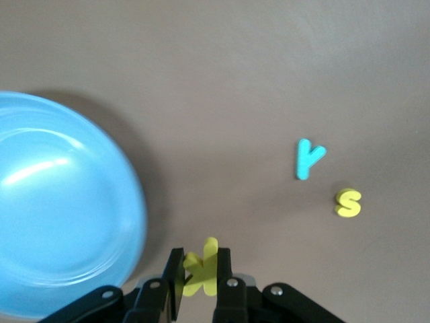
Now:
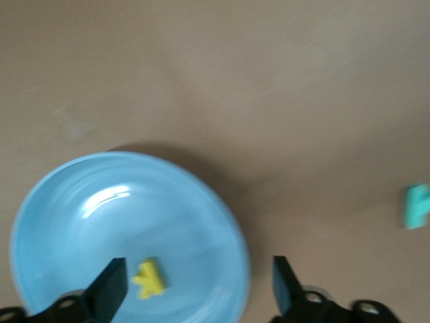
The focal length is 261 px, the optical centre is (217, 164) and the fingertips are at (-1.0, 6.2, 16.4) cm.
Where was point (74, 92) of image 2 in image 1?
out of view
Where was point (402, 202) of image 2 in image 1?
[293, 156]
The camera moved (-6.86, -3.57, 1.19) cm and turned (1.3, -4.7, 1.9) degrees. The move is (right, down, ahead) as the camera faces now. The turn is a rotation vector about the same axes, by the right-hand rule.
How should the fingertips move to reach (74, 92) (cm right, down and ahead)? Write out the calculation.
In image 1: out of view, so can't triangulate
Depth by eye ≈ 21.3 cm
Right of the camera = (x - centre x) × depth / focal length = (74 - 217) × 21.3 / 261 = -11.7 cm
Down from the camera = (y - centre y) × depth / focal length = (92 - 164) × 21.3 / 261 = -5.9 cm
From the fingertips = (right, down, depth) - fingertips = (-11.7, -5.9, 21.3) - (-1.0, 6.2, 16.4) = (-10.7, -12.1, 4.9) cm
Between the fingers? no
